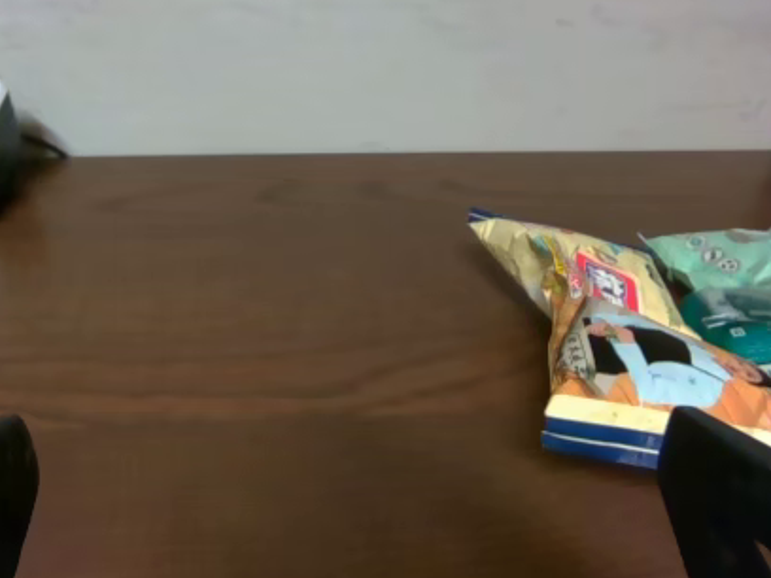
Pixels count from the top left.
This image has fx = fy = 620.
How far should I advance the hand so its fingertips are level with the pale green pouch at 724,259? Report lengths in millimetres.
294 mm
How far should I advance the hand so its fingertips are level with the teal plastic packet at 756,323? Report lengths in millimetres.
221 mm
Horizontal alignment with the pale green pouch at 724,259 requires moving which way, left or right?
Right
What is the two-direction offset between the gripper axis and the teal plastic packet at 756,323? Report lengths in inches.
Right: 9.1 in, down: 4.2 in
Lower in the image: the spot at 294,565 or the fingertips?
The spot at 294,565
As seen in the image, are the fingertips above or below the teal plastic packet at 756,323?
Below
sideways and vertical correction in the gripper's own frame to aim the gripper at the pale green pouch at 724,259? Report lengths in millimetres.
Right: 253 mm, down: 103 mm
